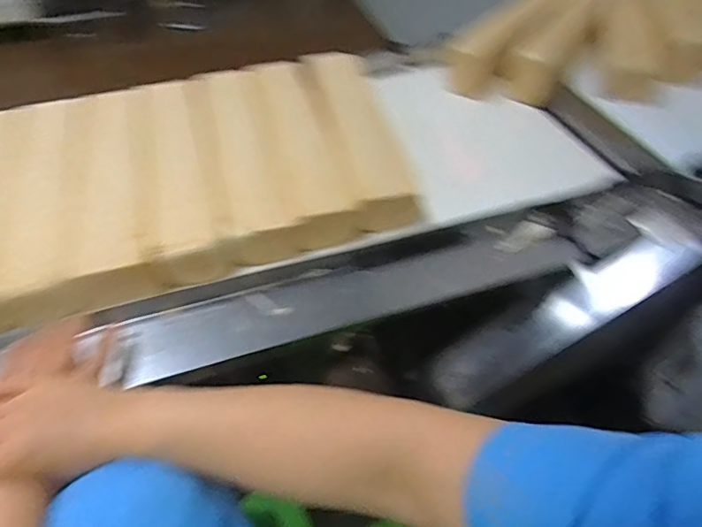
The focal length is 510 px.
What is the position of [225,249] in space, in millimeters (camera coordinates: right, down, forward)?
(-131, -14, 537)

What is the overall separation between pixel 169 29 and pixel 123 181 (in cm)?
237.2

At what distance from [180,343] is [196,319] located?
0.029 meters

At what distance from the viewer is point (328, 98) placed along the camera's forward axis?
0.710 metres

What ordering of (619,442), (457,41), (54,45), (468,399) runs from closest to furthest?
(619,442), (468,399), (457,41), (54,45)

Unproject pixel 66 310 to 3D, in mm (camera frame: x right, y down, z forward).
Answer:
(-276, 46, 499)

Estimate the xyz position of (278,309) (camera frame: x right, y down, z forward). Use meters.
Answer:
(-0.074, 0.046, 0.523)

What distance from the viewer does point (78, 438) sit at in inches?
14.47

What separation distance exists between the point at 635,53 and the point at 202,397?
85.4 centimetres

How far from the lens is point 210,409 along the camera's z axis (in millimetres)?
362

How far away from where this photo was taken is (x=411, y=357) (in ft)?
2.230

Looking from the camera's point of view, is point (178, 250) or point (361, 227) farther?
point (361, 227)

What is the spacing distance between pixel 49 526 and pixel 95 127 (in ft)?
1.590

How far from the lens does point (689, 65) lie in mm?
844

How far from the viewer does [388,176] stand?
0.614 metres

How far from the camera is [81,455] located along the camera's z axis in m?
0.364

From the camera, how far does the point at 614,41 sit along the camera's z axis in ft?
2.788

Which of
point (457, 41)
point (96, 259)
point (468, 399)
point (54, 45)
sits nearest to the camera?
point (96, 259)

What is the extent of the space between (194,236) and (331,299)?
0.514ft

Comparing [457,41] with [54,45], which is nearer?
[457,41]

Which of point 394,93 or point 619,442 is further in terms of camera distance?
point 394,93

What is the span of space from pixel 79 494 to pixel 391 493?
21.3 centimetres

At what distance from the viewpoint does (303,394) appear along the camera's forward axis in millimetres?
361
